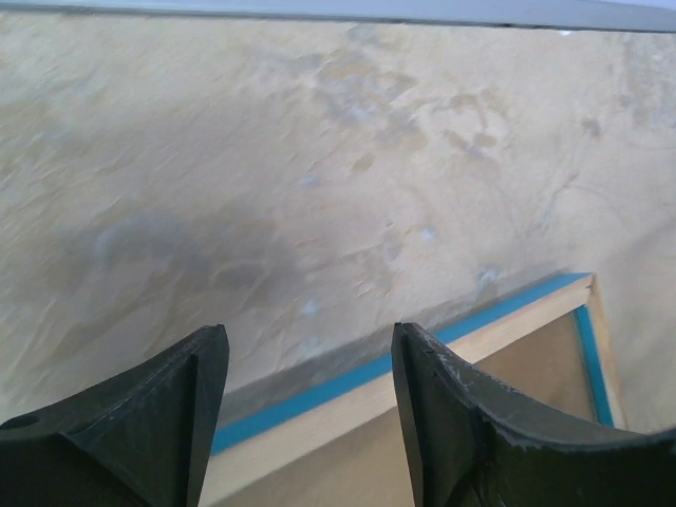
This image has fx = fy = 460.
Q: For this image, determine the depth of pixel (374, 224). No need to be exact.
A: approx. 21 cm
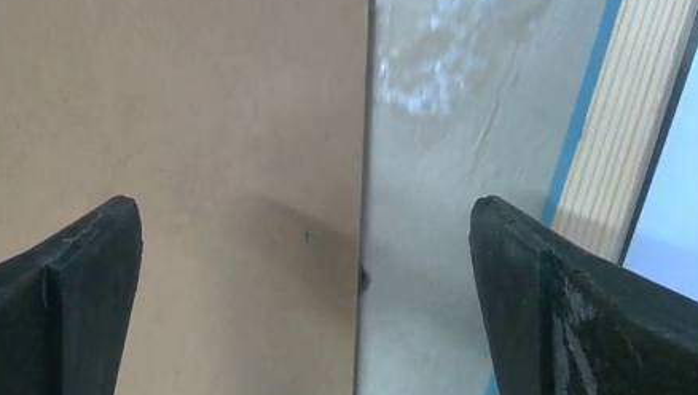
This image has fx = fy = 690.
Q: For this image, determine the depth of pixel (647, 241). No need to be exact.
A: approx. 18 cm
